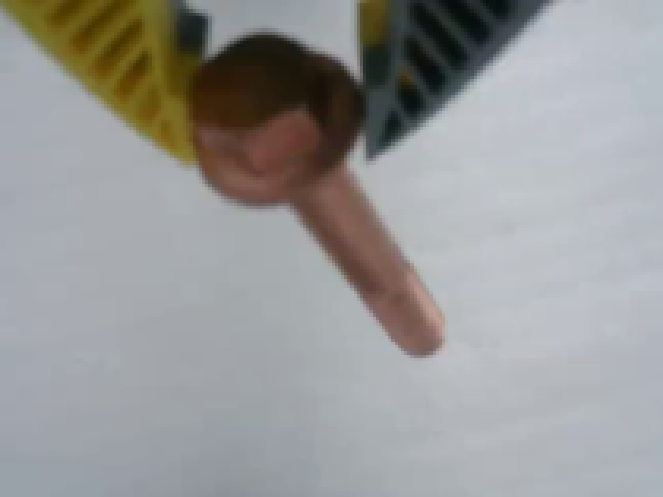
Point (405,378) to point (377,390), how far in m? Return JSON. {"answer_m": 0.020}
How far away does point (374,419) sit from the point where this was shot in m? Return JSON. {"answer_m": 0.306}
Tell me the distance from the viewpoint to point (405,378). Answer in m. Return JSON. {"answer_m": 0.308}
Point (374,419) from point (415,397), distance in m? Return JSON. {"answer_m": 0.031}
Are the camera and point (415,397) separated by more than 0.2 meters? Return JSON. {"answer": true}
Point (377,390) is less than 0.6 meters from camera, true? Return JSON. {"answer": true}
